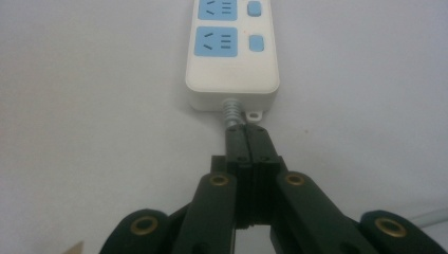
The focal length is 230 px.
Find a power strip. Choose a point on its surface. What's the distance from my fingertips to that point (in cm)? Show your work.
Where the fingertips would meet: at (241, 144), depth: about 11.2 cm
Power strip: at (232, 66), depth: about 17.6 cm
Forward = object depth - fingertip depth = 17.6 - 11.2 = 6.4 cm
Right of the fingertips: about -0.1 cm
Down from the fingertips: about -5.5 cm
Total distance = sqrt(forward^2 + right^2 + down^2) = sqrt(6.4^2 + (-0.1)^2 + (-5.5)^2) = 8.4 cm
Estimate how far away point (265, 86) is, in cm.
16.8
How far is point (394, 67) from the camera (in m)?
0.22
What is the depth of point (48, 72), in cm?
20.4
